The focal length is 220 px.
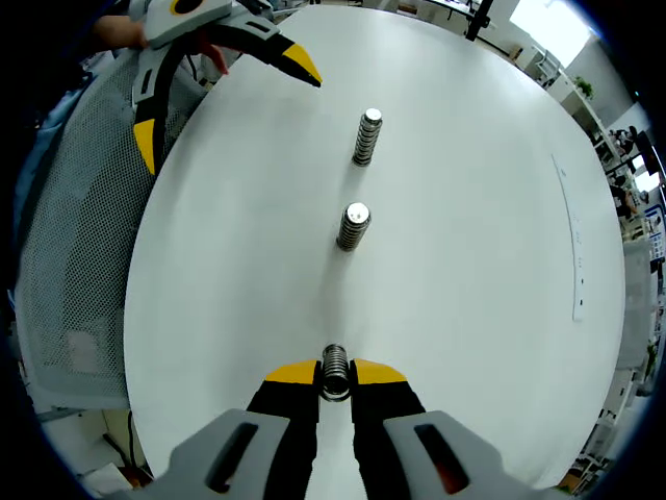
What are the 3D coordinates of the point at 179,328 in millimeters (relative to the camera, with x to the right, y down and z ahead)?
(-137, 61, 148)

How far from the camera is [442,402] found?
0.483 feet

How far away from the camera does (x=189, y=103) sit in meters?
0.19

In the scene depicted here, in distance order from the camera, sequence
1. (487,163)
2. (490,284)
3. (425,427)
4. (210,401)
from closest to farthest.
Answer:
1. (425,427)
2. (210,401)
3. (490,284)
4. (487,163)

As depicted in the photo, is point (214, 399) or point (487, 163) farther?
point (487, 163)

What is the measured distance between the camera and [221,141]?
181mm

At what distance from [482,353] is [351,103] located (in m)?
0.29

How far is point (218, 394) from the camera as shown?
140mm

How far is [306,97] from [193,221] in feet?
0.58

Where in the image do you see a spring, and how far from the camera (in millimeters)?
(334, 367), 105 millimeters

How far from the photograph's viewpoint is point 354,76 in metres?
0.21

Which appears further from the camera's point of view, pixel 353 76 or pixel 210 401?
pixel 353 76

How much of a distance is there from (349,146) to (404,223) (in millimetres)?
88

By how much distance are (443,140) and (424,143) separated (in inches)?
1.16

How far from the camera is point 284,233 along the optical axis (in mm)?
167

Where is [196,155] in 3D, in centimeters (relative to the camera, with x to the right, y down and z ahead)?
(-14.7, -10.7, 17.7)

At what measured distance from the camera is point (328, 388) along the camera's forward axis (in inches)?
3.57

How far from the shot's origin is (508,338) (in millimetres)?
160
